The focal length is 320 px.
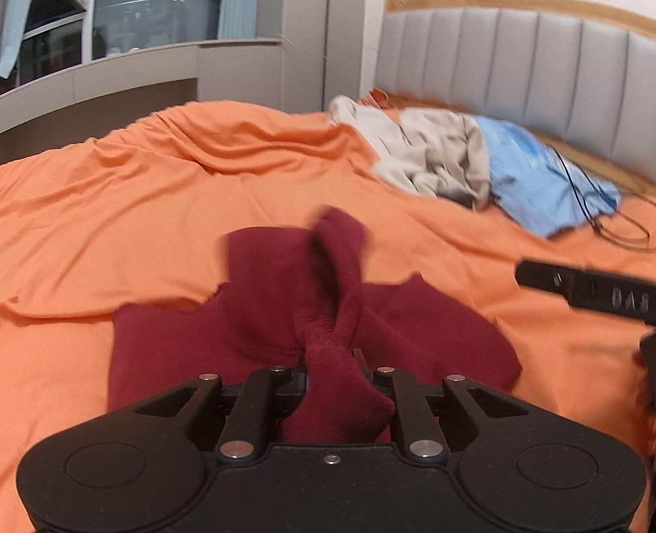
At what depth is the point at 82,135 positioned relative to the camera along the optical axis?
124.1 centimetres

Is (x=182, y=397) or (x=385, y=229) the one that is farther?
(x=385, y=229)

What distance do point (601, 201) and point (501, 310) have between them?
542 millimetres

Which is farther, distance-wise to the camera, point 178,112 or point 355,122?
point 355,122

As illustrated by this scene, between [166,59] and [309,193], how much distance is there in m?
1.376

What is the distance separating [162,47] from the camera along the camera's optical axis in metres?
1.157

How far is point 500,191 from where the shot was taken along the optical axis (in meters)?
0.539

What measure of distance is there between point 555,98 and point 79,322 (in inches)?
46.32

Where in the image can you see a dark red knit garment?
(165, 348)

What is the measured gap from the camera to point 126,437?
5.6 centimetres

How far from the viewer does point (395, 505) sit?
0.140 ft

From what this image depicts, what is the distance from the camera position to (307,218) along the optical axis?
43.3 centimetres

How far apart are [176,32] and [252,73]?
1011mm

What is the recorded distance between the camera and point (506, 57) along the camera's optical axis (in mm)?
773

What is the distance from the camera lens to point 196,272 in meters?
0.351

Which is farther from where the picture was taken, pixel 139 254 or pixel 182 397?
pixel 139 254

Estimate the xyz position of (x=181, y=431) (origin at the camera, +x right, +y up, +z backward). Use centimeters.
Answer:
(-3.4, -3.8, -6.2)

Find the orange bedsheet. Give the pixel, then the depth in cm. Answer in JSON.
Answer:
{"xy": [113, 223], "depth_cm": 45.8}

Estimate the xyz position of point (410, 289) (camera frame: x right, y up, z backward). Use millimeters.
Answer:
(76, -21, -293)
